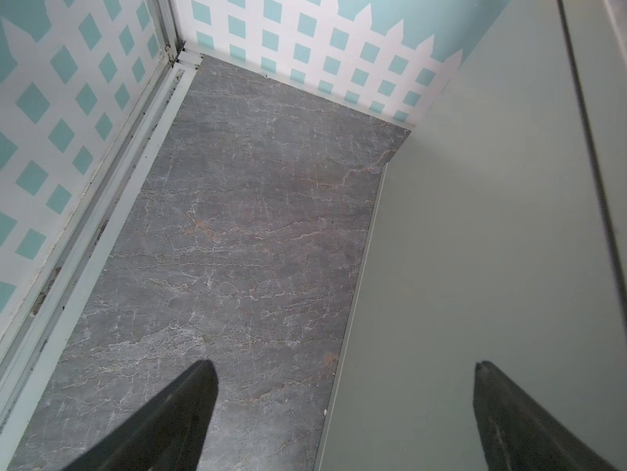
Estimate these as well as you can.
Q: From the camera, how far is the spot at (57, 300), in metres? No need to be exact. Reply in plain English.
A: The depth of the spot at (57, 300) is 0.36 m.
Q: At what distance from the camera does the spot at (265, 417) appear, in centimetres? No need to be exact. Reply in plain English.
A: In camera coordinates, the spot at (265, 417) has a depth of 34 cm.
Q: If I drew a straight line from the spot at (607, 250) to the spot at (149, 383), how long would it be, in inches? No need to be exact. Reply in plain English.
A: The spot at (607, 250) and the spot at (149, 383) sit about 16 in from each other.
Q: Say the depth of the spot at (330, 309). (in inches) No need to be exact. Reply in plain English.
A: Along the camera's viewing axis, the spot at (330, 309) is 16 in out.
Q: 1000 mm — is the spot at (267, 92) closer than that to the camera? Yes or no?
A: Yes
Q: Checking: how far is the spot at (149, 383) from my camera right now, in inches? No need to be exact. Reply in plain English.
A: Looking through the camera, the spot at (149, 383) is about 13 in away.
